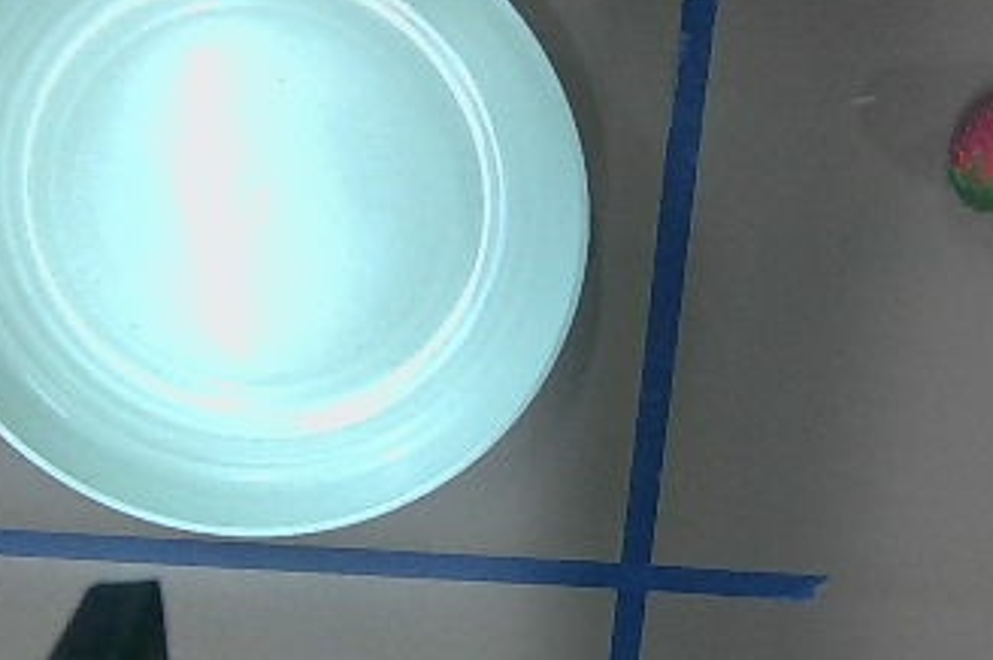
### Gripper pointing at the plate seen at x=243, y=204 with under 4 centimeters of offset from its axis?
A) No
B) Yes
A)

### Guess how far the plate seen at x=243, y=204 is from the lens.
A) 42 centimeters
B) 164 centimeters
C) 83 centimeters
A)

